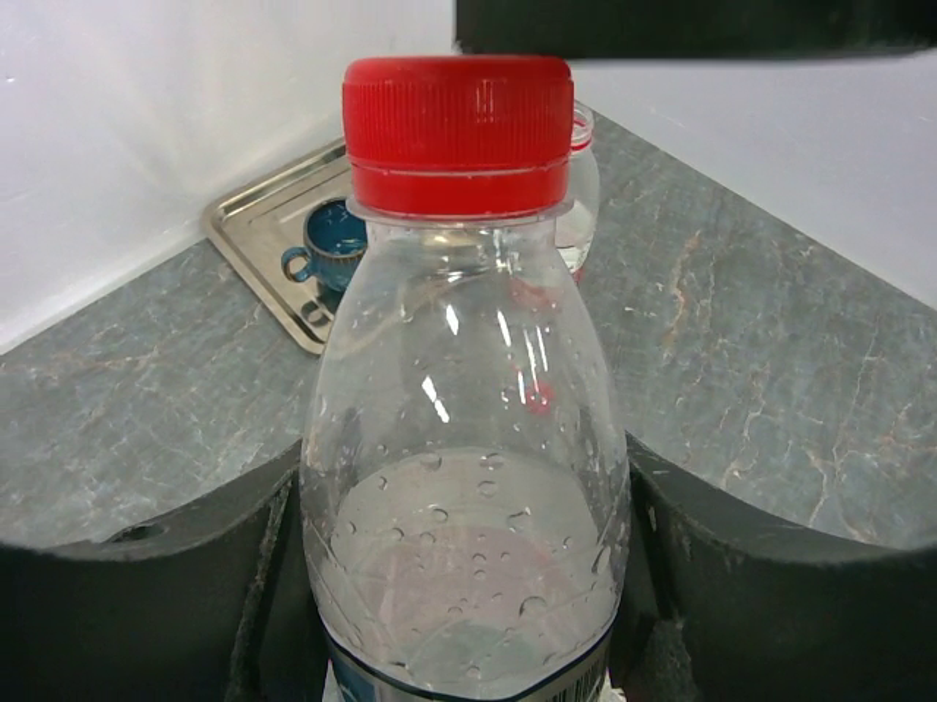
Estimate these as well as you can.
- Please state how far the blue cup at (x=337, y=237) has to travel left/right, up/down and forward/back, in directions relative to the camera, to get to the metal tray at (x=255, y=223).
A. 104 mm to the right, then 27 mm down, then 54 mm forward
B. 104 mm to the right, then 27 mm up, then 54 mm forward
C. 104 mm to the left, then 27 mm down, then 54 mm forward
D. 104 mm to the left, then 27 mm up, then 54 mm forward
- D
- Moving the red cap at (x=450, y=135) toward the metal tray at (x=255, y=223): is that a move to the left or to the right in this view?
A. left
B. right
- A
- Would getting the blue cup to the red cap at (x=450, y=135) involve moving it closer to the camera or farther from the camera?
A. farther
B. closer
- B
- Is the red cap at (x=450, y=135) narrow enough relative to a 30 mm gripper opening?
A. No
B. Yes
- B
